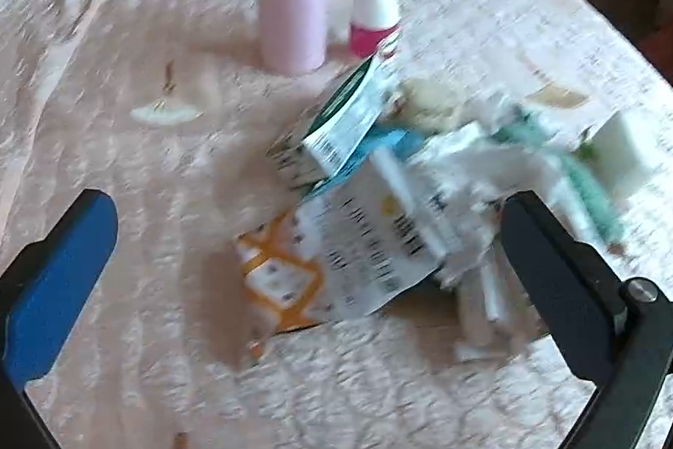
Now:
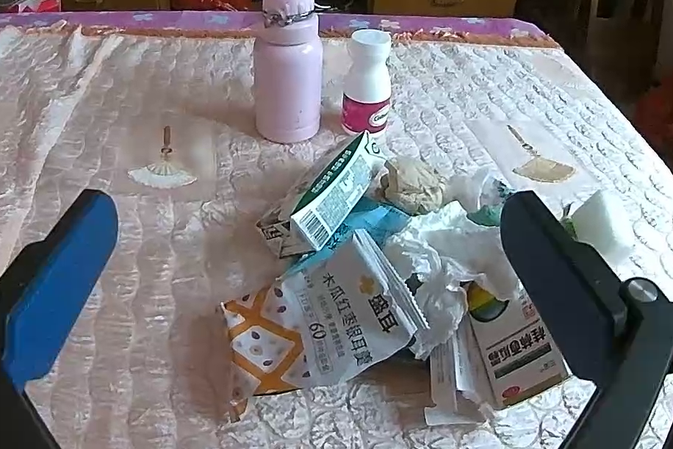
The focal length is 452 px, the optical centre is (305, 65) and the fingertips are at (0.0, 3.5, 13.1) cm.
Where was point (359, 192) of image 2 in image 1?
[373, 116]
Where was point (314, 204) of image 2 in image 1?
[327, 127]
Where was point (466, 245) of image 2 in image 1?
[489, 163]
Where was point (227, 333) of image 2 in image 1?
[241, 269]
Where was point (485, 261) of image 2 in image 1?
[511, 180]
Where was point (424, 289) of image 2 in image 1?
[449, 210]
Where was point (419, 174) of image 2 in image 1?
[435, 95]
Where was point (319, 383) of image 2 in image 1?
[343, 317]
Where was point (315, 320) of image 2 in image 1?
[336, 247]
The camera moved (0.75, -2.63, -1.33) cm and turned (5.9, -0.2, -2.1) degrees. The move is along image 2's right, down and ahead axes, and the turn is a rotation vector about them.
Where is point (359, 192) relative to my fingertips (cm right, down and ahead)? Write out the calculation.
Same point in image 1: (373, 116)
Lens distortion: too large to triangulate
Estimated depth: about 34.6 cm
Right of the camera: about 4.3 cm
Down from the camera: about 10.1 cm
From the fingertips = (right, down, depth) - fingertips = (4.3, 10.1, 34.6) - (0.0, 3.5, 13.1) = (4.3, 6.6, 21.5) cm
Between the fingers? no
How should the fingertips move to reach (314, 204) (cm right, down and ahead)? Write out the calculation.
Same point in image 1: (327, 127)
Lens distortion: too large to triangulate
Estimated depth: about 31.3 cm
Right of the camera: about 0.6 cm
Down from the camera: about 10.0 cm
From the fingertips = (right, down, depth) - fingertips = (0.6, 10.0, 31.3) - (0.0, 3.5, 13.1) = (0.6, 6.5, 18.2) cm
Between the fingers? no
